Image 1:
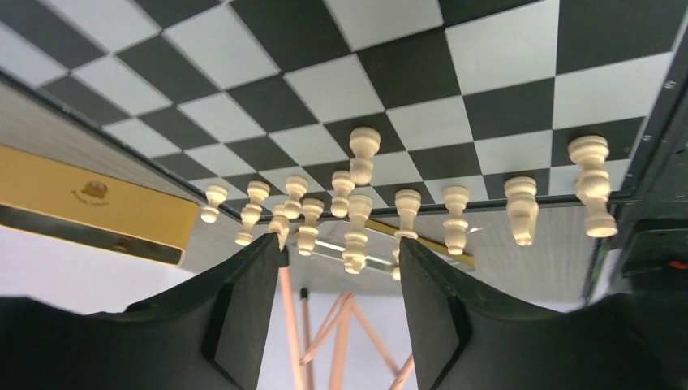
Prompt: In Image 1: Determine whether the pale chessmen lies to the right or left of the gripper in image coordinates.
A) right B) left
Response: A)

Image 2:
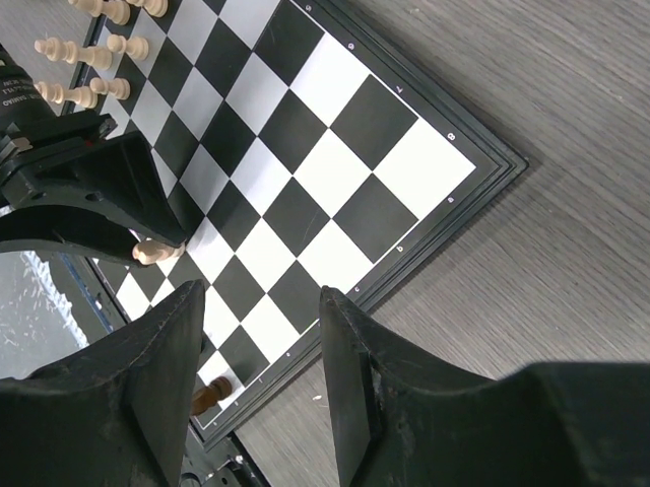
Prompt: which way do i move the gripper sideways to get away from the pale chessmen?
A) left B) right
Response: B)

